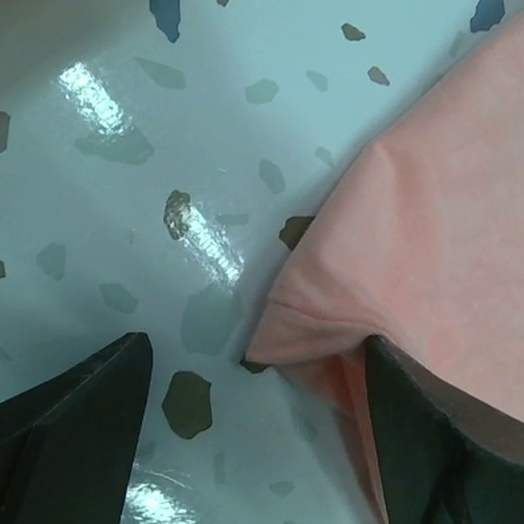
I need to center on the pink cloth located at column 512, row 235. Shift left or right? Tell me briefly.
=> From what I can see, right.
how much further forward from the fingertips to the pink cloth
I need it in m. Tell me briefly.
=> 0.063 m or so.
